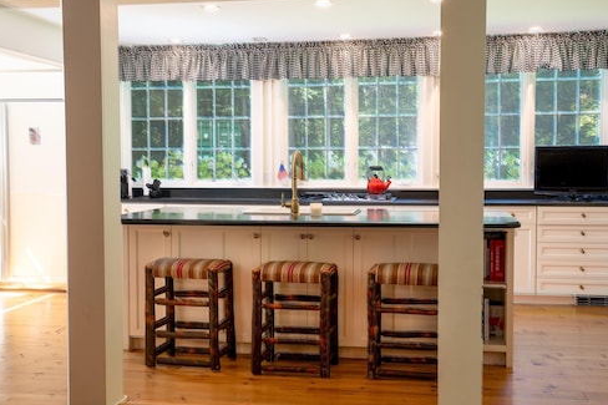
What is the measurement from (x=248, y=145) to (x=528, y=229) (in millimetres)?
2878

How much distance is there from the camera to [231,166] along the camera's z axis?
7110 mm

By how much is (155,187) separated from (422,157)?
2.73 meters

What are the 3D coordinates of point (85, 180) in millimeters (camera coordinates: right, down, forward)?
(-1034, -106, 3258)

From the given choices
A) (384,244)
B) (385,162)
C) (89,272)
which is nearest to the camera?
(89,272)

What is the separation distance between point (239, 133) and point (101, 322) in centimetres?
400

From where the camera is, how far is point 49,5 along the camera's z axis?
407 cm

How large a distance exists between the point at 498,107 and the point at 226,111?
8.93 ft

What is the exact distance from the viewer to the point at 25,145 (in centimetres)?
660

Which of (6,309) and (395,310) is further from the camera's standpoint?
(6,309)

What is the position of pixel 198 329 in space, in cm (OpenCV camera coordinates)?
(-67, 80, 435)

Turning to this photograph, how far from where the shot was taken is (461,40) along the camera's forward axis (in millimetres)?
2950

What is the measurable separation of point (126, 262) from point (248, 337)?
0.95m

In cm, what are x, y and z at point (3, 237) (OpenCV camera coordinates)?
(-292, 34, 669)

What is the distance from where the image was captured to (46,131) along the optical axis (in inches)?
258

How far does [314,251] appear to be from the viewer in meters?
4.22

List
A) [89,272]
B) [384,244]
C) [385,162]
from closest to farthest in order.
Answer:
1. [89,272]
2. [384,244]
3. [385,162]

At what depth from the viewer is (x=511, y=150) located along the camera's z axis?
6619 mm

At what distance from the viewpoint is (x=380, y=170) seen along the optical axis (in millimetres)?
6738

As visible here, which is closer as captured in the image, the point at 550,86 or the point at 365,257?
the point at 365,257

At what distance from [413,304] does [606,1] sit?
3003 mm

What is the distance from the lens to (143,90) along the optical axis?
23.6 ft
